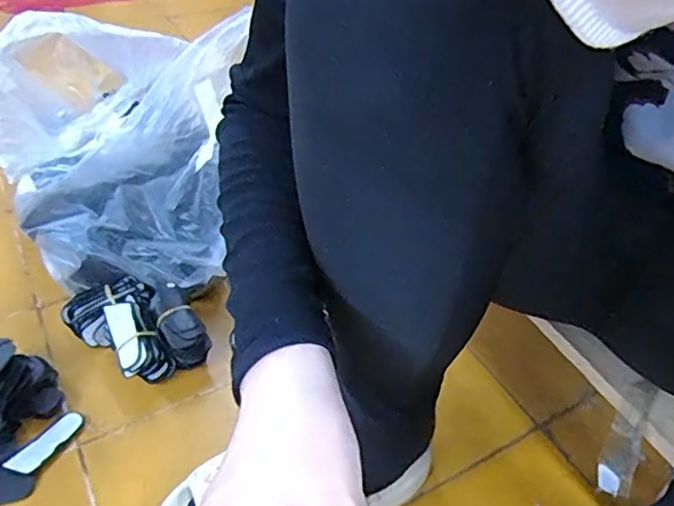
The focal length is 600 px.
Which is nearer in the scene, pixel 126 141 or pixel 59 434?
pixel 59 434

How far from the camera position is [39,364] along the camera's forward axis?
0.600 metres

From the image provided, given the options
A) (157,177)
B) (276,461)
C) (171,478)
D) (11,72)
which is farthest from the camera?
(157,177)

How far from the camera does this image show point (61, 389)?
23.91 inches

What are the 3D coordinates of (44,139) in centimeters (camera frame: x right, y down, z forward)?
(-31.5, -12.2, 66.5)

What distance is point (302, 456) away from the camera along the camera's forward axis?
22.6cm

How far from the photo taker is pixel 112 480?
54.3 centimetres

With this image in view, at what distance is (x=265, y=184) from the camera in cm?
34.3

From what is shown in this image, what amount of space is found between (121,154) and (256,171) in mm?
376

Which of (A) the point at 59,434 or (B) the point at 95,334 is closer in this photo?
(A) the point at 59,434

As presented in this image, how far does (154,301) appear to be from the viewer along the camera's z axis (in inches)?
25.01

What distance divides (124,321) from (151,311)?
0.028 metres

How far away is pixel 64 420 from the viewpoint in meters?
0.588

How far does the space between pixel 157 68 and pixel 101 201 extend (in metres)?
0.166

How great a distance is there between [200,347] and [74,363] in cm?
13.6

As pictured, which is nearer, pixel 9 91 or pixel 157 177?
pixel 9 91

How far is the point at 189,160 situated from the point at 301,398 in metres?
0.498

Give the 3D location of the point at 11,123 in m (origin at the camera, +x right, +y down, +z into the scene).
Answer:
(-0.329, -0.131, 0.626)

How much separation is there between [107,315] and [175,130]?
0.214 metres

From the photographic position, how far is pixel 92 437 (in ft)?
1.908

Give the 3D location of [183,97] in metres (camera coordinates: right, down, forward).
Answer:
(-0.168, -0.170, 0.664)

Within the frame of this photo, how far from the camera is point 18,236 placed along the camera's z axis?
0.776 m

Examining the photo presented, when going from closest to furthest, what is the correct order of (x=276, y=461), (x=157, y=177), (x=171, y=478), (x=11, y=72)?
(x=276, y=461) → (x=171, y=478) → (x=11, y=72) → (x=157, y=177)
